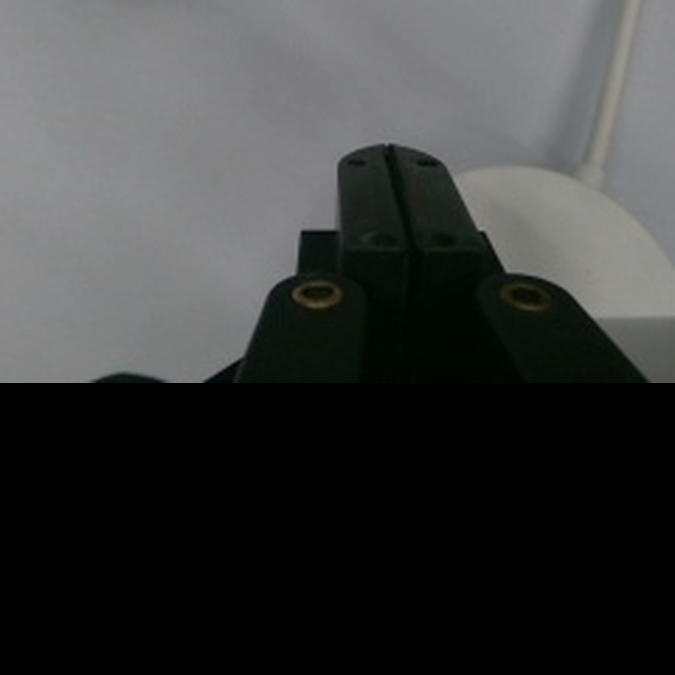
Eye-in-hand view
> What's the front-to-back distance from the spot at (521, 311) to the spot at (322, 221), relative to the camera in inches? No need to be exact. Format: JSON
{"value_in": 4}
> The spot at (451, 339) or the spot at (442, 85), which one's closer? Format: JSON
{"value": "spot at (451, 339)"}
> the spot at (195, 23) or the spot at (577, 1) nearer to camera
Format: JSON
{"value": "spot at (195, 23)"}
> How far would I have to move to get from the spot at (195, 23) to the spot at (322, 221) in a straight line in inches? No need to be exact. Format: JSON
{"value_in": 3}
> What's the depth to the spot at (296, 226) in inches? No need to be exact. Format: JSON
{"value_in": 7}
